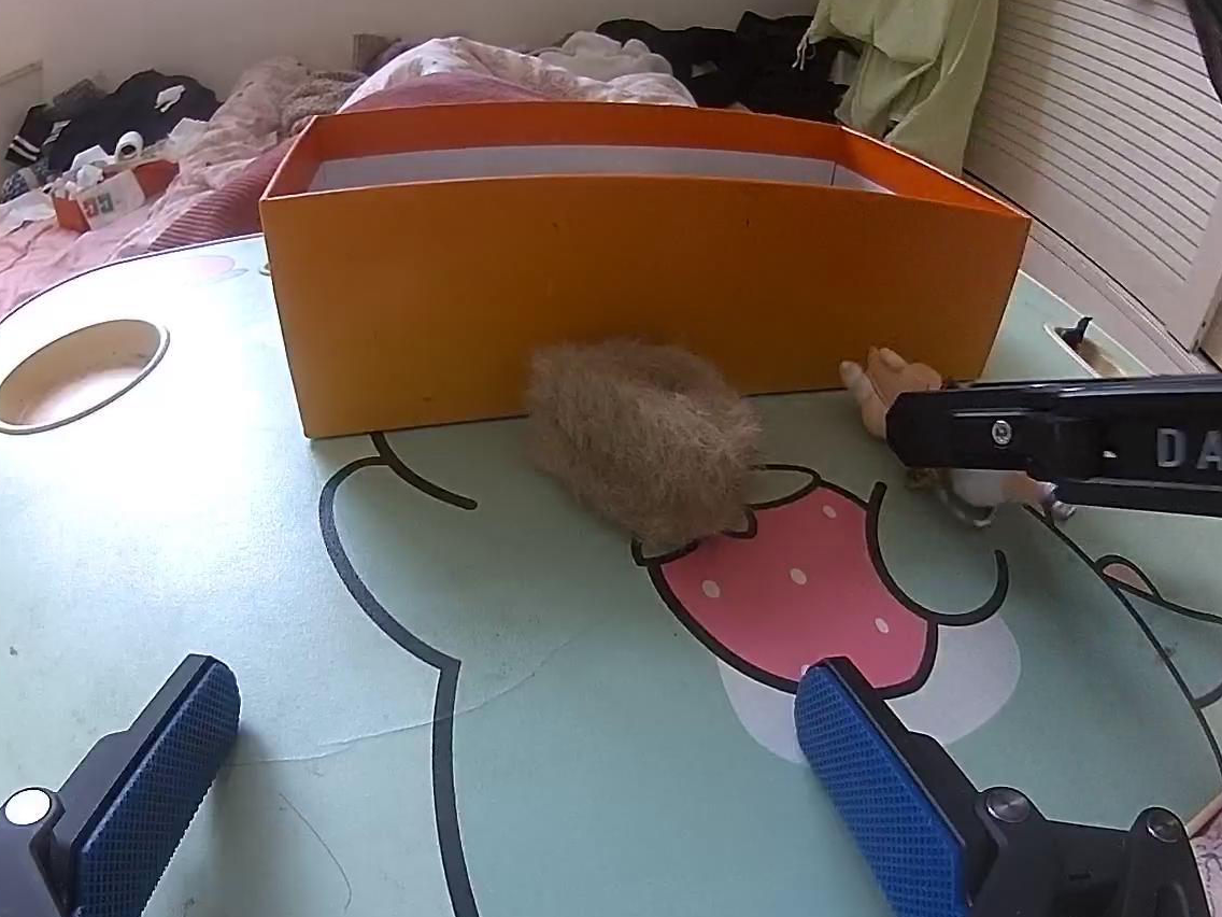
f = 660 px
Ignore everything else; how wide is the fuzzy brown toy at pixel [652, 440]?

Approximately 51 millimetres.

So how far away from us is the fuzzy brown toy at pixel [652, 440] in this picture?

Approximately 132 millimetres.

Find the real distance, not the image one, between the fuzzy brown toy at pixel [652, 440] and the orange box at pixel [449, 241].

Approximately 64 millimetres.

